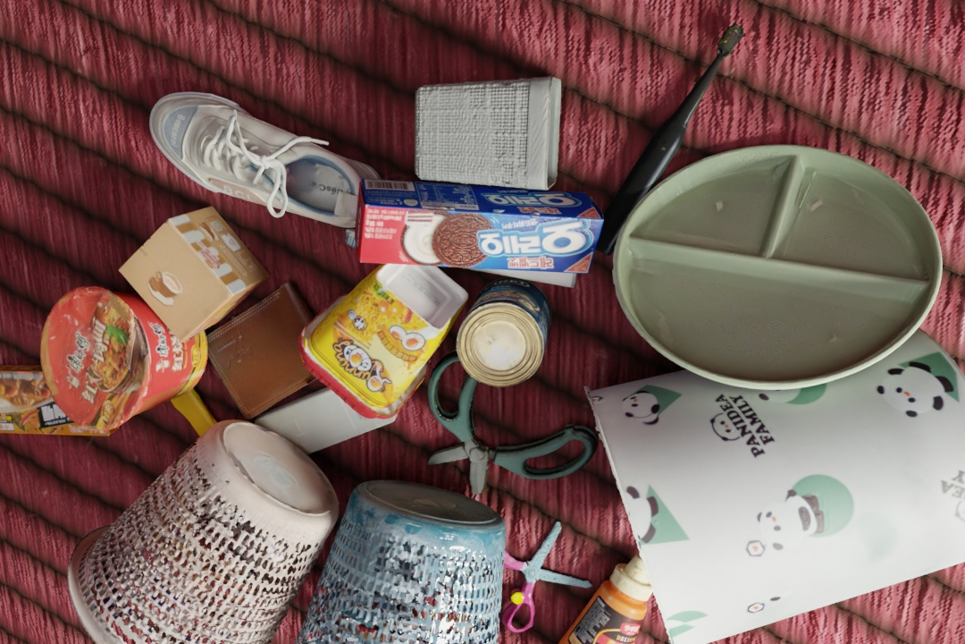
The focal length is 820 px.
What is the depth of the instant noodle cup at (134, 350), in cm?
81.9
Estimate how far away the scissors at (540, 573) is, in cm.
84.4
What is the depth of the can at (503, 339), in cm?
73.2
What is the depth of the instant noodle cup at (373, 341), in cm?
74.4
